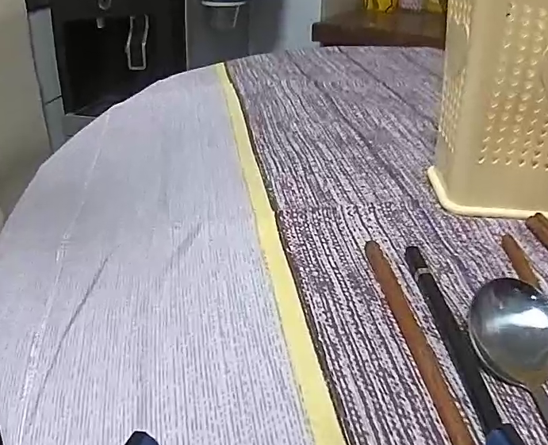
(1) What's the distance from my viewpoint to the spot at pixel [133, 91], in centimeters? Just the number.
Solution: 91
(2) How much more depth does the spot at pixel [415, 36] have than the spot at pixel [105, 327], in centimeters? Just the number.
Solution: 62
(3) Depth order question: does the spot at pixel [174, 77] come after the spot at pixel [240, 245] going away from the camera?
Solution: Yes
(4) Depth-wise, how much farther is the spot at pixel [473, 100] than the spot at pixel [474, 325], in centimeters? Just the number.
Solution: 6
